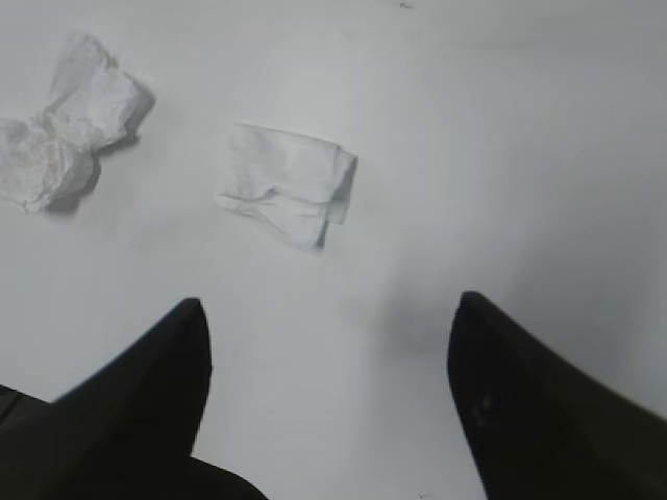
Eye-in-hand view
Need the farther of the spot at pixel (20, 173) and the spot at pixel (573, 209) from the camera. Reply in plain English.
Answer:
The spot at pixel (20, 173) is further away.
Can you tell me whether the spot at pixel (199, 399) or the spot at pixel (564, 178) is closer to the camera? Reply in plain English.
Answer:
The spot at pixel (199, 399) sits closer.
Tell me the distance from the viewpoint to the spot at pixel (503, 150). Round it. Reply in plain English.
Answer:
I'd say 19cm.
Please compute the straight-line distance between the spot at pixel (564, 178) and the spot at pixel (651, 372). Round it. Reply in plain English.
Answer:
Best guess: 8cm.
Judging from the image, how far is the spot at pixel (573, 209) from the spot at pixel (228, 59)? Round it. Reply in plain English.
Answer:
Close to 15cm.
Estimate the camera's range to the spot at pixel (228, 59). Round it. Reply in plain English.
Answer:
I'd estimate 21cm.
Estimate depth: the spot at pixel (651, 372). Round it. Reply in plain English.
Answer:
Around 20cm.
